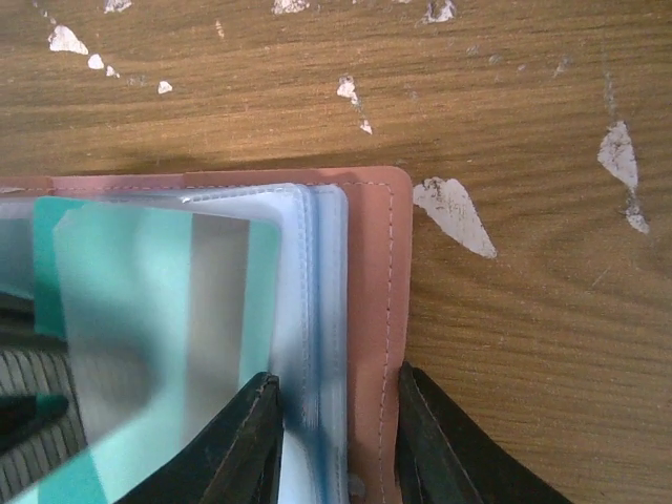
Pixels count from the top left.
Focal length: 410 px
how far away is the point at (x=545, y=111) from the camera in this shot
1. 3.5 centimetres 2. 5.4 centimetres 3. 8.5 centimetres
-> 3
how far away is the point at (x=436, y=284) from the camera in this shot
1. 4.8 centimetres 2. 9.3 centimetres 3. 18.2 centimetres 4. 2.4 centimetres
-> 2
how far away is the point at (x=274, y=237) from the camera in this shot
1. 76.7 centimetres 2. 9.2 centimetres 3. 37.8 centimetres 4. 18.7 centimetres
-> 2
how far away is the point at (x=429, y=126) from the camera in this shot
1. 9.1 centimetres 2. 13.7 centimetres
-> 1
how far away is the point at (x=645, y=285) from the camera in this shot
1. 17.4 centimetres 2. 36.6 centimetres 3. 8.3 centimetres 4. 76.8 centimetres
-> 3
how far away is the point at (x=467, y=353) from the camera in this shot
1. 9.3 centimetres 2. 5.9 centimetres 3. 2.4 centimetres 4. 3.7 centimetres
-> 1
